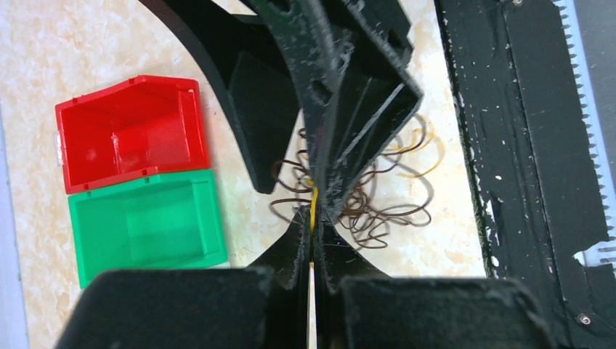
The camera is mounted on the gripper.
Tell me if the red plastic bin seen at (131,129) is wider than 270 mm. Reply YES or NO.
NO
Estimate the true distance between the green plastic bin seen at (146,219) and the red plastic bin seen at (131,129). Use millimetres. Just the number.
138
Length of the red plastic bin seen at (131,129), in millimetres? Just the number.
182
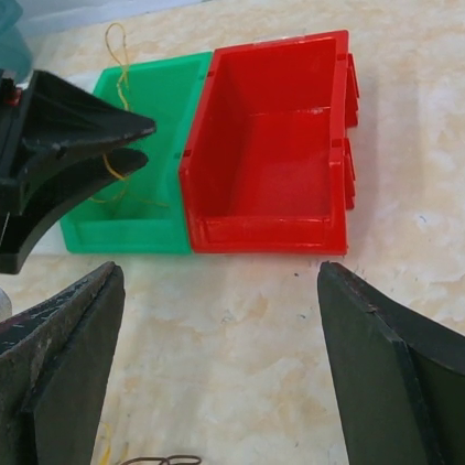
Estimate the true distance between the red plastic bin seen at (265,166) and the green plastic bin seen at (132,223). Use millimetres. Just the number.
130
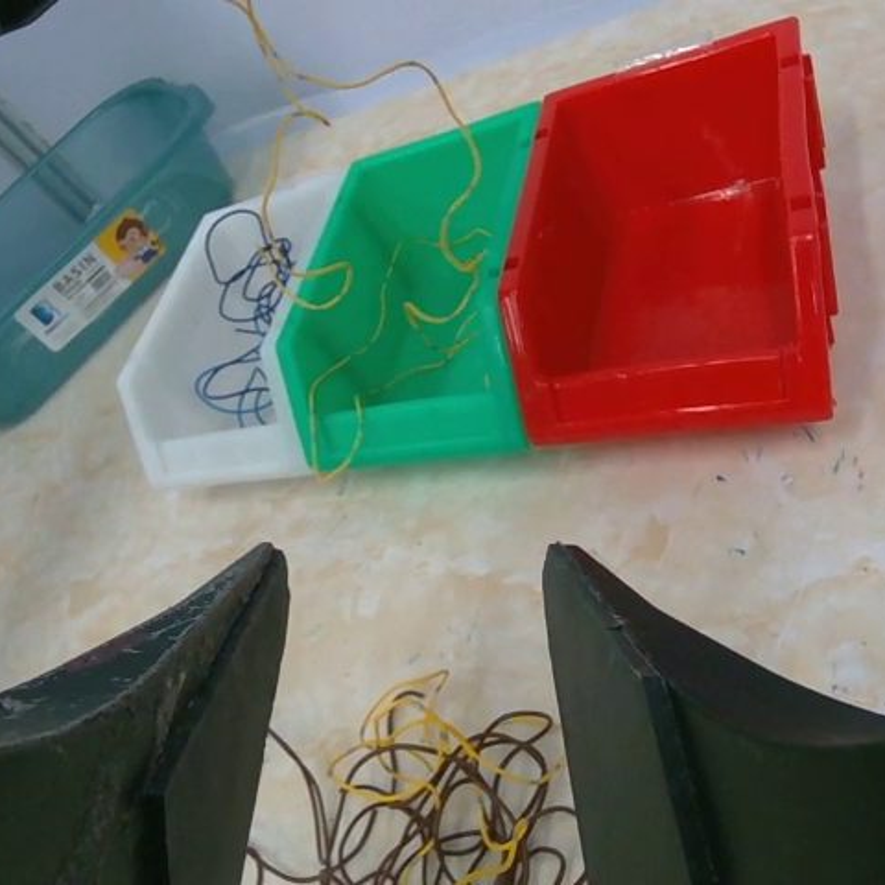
Estimate the true distance between the red plastic bin seen at (670,305) and the shallow white plastic bin seen at (207,406). Use millimetres. Just the number.
276
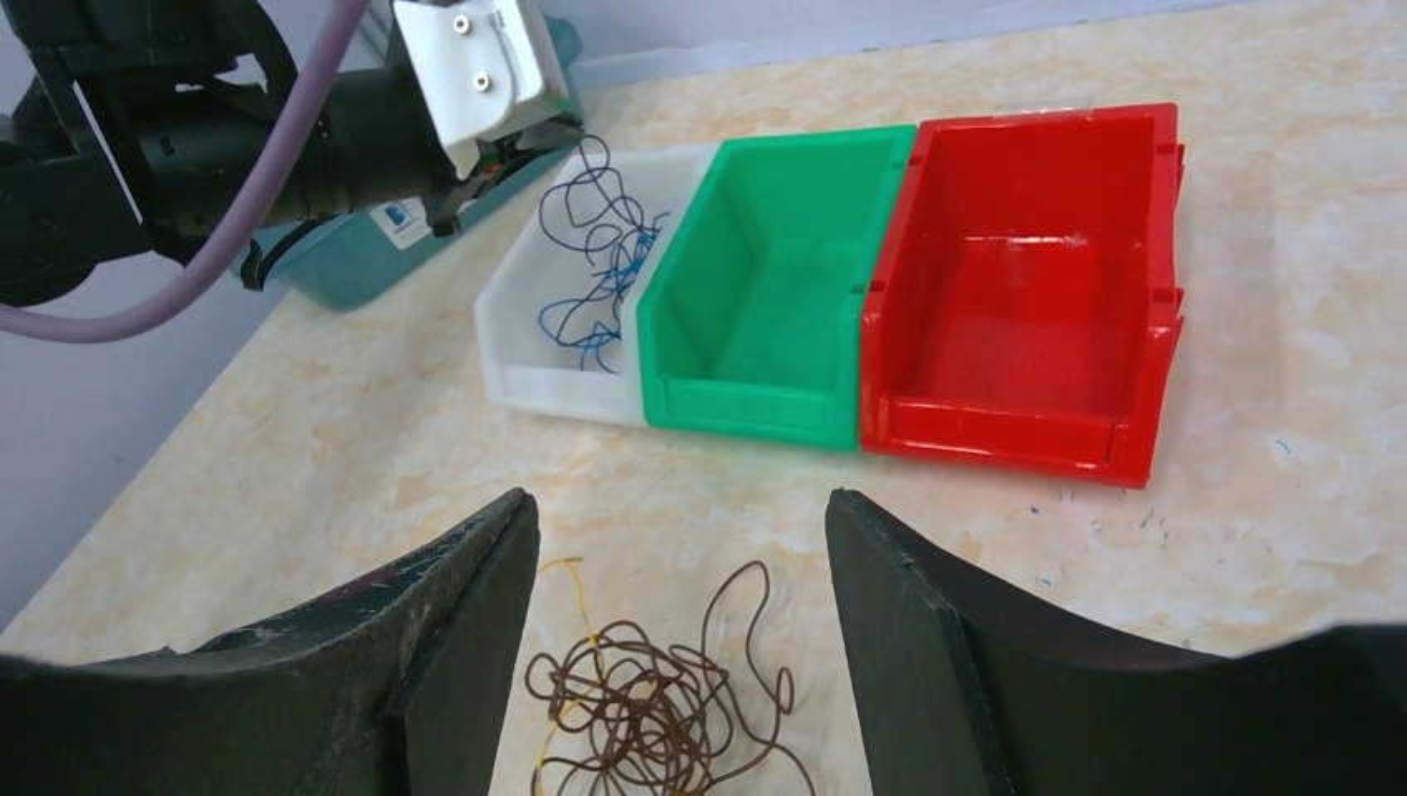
Estimate the true distance between the green plastic bin seen at (754,297) and the red plastic bin seen at (1022,302). Use millimetres. Just the number.
161
